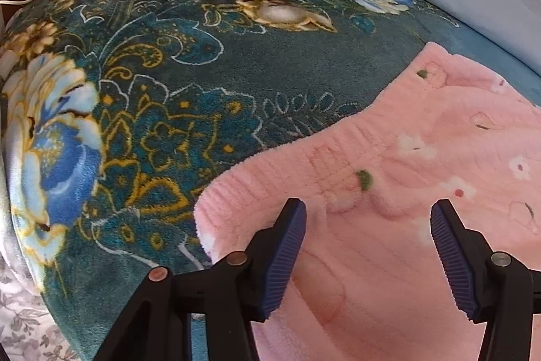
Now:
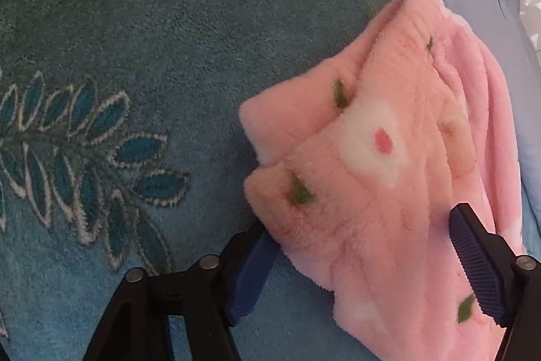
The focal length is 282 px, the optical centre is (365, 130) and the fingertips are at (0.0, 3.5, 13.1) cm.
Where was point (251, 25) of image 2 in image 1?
[362, 57]
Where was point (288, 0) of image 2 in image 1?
[368, 42]
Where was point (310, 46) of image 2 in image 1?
[392, 58]
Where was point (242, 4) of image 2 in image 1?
[351, 50]
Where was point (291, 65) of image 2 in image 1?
[389, 68]
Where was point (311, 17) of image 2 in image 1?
[384, 46]
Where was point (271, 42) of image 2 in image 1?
[375, 61]
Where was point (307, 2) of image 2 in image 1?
[378, 40]
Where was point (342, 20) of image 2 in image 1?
[399, 42]
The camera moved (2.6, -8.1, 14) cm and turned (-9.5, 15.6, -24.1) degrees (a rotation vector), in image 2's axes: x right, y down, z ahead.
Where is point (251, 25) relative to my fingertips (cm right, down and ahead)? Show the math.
Same point in image 1: (362, 57)
Lens distortion: too large to triangulate
Depth by eye ≈ 14.2 cm
Right of the camera ≈ -6.4 cm
Down from the camera ≈ -5.9 cm
Offset = (right, down, depth) − fingertips = (-6.4, -5.9, 14.2) − (0.0, 3.5, 13.1) = (-6.4, -9.4, 1.1) cm
Between the fingers? no
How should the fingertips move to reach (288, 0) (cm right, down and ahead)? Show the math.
Same point in image 1: (368, 42)
Lens distortion: too large to triangulate
Depth by eye ≈ 16.9 cm
Right of the camera ≈ -5.2 cm
Down from the camera ≈ -8.7 cm
Offset = (right, down, depth) − fingertips = (-5.2, -8.7, 16.9) − (0.0, 3.5, 13.1) = (-5.2, -12.2, 3.8) cm
Between the fingers? no
